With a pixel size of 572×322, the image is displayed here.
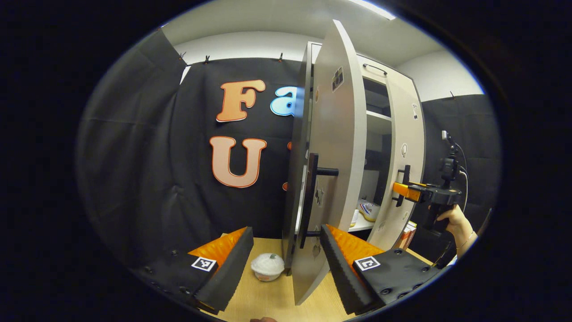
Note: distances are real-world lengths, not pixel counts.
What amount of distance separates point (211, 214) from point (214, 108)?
29.20 inches

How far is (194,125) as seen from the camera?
0.704 m

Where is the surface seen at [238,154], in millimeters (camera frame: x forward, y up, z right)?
(758, 54, -262)

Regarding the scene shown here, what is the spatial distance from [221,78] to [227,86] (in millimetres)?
100

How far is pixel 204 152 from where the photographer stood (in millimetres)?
731

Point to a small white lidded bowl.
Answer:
(267,266)

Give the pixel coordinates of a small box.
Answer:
(406, 235)

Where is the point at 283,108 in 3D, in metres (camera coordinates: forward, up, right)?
(0.748, 0.350, -0.015)

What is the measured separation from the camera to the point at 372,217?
0.469m

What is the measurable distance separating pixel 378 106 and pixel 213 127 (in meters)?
0.953

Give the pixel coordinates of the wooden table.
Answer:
(268, 299)

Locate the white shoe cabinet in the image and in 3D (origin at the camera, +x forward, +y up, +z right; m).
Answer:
(380, 120), at (0.449, 0.187, 0.369)

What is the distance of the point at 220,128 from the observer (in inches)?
28.66

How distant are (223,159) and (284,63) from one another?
79.5cm

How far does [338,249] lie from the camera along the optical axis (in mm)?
92

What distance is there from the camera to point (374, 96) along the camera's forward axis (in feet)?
1.724

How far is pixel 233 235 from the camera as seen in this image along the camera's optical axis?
0.384ft

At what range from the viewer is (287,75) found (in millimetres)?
738
